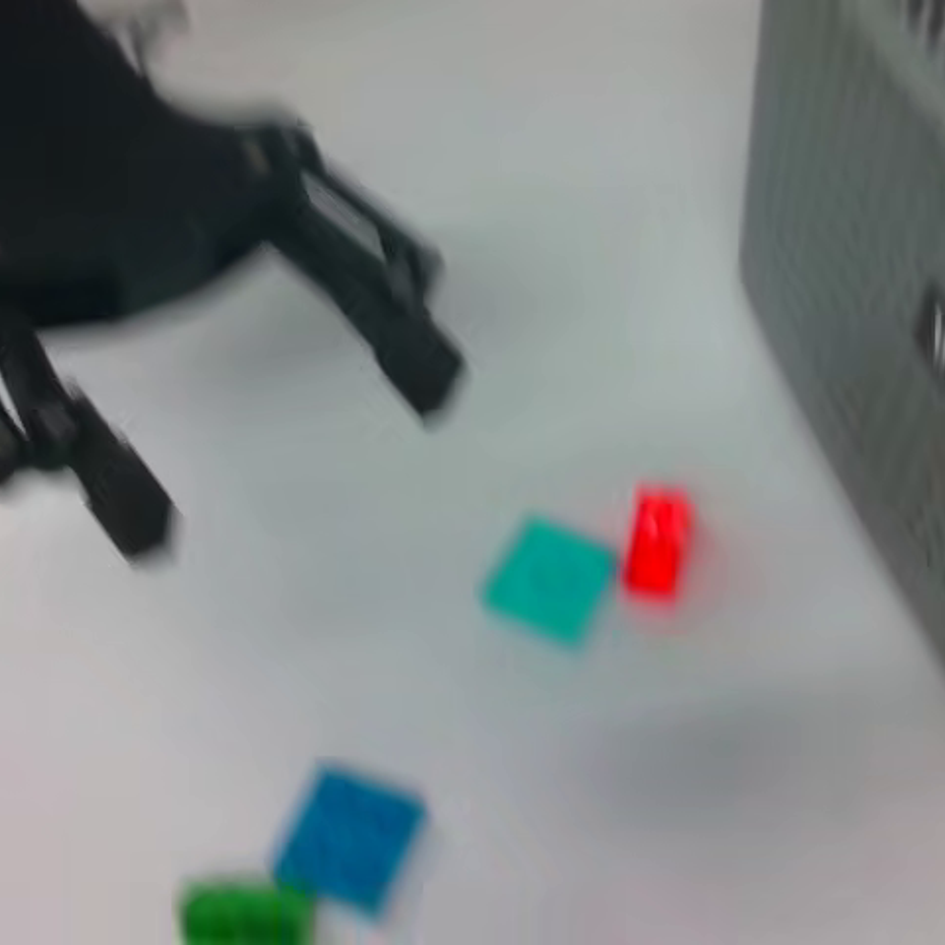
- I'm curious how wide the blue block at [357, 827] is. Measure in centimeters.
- roughly 2.8 centimeters
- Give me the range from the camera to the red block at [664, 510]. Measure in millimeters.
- 347 millimeters from the camera.
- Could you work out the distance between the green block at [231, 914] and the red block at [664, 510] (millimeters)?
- Somewhere around 159 millimeters.
